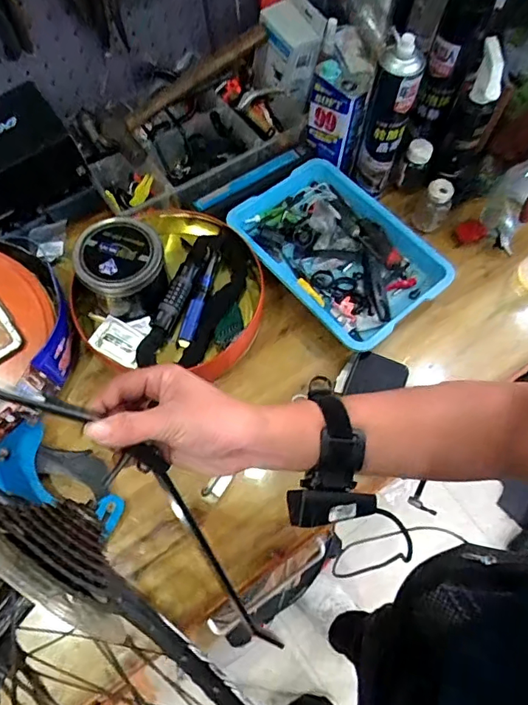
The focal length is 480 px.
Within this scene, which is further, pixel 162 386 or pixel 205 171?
pixel 205 171

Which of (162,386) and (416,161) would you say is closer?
(162,386)

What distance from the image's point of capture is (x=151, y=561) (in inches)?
23.83

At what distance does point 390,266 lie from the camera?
0.788 metres

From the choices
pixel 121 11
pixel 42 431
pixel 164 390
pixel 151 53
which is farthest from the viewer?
pixel 151 53

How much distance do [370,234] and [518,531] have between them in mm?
1033

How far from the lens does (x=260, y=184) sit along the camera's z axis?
83.9 centimetres

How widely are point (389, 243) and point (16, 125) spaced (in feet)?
1.976

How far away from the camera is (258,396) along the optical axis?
716 mm

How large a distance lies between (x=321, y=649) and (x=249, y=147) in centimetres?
122.6

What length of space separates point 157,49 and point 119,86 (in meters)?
0.089

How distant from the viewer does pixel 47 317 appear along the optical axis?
26.59 inches

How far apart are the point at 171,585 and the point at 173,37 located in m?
0.848

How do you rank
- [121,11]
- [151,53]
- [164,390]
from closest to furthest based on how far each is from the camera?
[164,390] < [121,11] < [151,53]

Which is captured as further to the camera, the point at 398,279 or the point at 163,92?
the point at 163,92

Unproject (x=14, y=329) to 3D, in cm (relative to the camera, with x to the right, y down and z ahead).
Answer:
(-34.3, -3.1, 66.2)

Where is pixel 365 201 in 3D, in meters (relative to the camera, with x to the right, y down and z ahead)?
(0.174, -0.258, 0.819)

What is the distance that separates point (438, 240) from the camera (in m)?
0.854

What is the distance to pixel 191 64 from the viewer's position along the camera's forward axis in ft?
2.801

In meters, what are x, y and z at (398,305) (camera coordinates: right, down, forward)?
(0.219, -0.076, 0.780)

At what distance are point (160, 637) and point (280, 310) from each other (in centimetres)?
46.6

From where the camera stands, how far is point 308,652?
1.254 metres

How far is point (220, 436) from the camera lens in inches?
13.85
